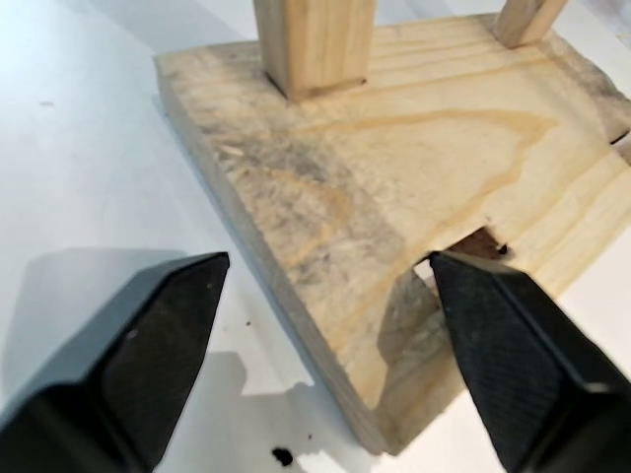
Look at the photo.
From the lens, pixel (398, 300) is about 3.7 in away.
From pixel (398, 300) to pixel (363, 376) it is 1.0 in.
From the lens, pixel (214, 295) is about 3.5 in away.
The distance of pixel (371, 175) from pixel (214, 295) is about 2.8 in.
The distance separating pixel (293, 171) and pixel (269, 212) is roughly 0.8 in.
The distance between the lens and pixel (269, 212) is 4.0 in.
